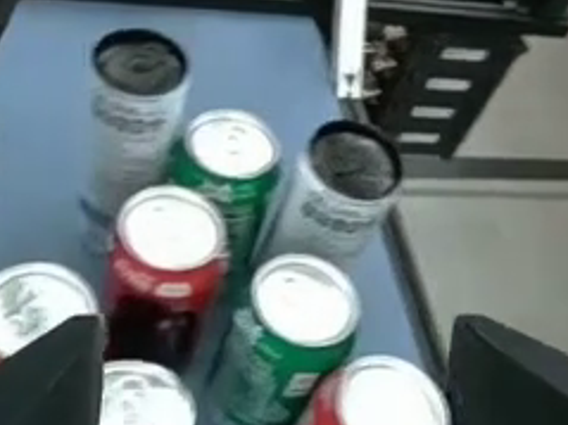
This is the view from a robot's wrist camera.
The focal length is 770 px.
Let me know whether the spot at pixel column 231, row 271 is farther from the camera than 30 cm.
yes
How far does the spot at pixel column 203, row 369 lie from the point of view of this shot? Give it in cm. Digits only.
47.9
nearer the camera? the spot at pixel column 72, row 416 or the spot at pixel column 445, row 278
spot at pixel column 72, row 416
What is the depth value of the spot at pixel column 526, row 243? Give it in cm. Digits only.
207.8
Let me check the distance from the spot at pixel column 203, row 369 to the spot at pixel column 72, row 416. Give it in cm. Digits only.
40.1
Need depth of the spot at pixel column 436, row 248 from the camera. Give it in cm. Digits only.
196.7
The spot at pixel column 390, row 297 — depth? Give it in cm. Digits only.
56.5
